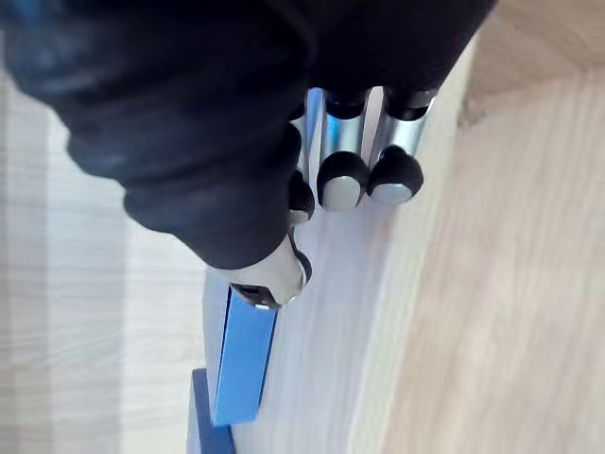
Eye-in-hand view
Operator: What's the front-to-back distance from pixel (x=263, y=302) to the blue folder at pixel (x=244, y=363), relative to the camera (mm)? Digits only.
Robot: 149
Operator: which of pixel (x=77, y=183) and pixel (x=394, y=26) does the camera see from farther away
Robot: pixel (x=77, y=183)
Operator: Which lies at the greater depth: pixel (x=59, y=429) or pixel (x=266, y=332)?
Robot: pixel (x=59, y=429)
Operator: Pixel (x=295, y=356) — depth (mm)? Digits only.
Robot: 219
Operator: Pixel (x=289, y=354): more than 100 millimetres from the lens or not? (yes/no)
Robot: yes
